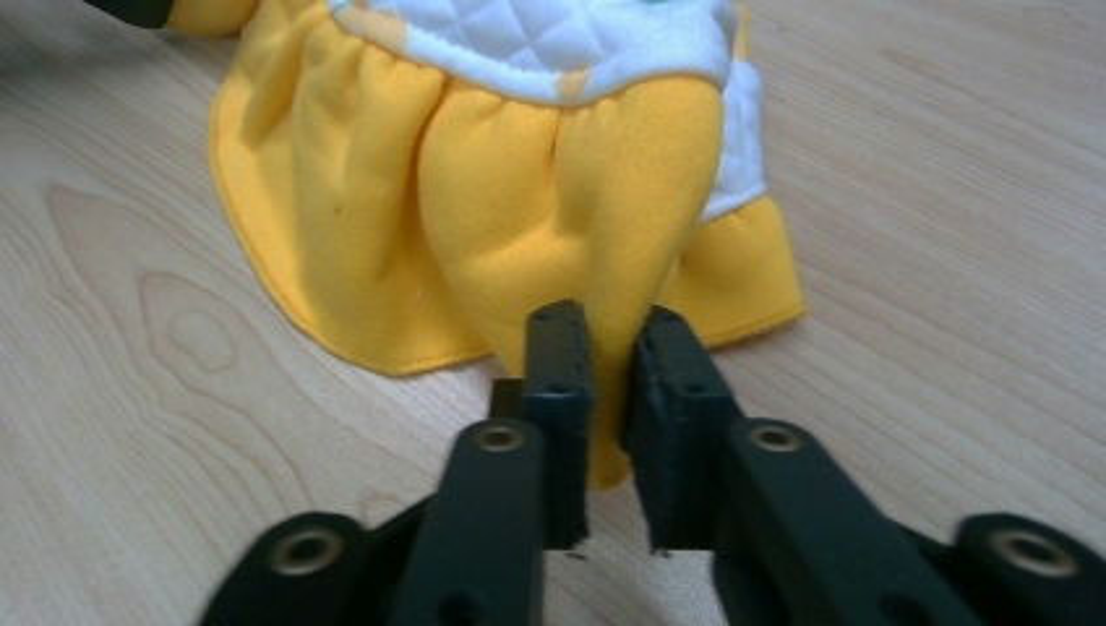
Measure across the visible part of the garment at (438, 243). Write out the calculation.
Physical size ≈ 14.8 cm
Opposite edges: (243, 243), (786, 243)
Size in the image = 786 - 243 = 543 px
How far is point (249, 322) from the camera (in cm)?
15.1
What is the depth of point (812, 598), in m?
0.049
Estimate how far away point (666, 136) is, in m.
0.087
